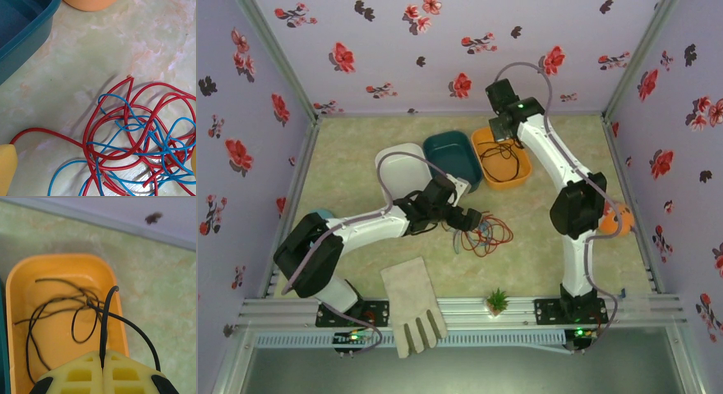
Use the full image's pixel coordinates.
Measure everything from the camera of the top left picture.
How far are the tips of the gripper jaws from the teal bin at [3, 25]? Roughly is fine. About 16 cm straight-line.
